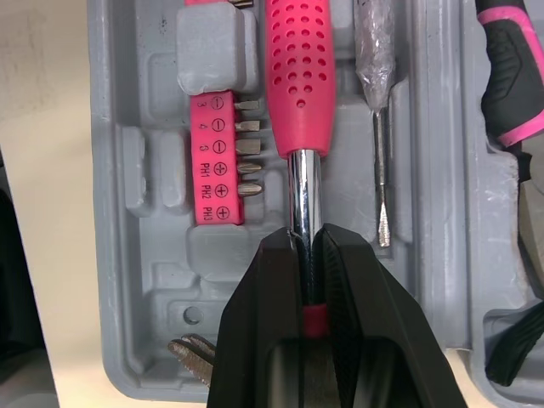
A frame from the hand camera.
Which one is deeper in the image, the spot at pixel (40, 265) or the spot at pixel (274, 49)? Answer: The spot at pixel (40, 265).
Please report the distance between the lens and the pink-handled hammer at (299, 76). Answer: Roughly 10.0 cm.
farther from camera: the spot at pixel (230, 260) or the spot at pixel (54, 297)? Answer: The spot at pixel (54, 297).
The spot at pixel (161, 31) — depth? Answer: Roughly 13.6 cm.
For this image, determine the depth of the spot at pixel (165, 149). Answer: Roughly 12.2 cm.
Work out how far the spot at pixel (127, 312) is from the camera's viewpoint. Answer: Roughly 12.1 cm.
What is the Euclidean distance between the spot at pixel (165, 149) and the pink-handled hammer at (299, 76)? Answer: Roughly 5.5 cm.
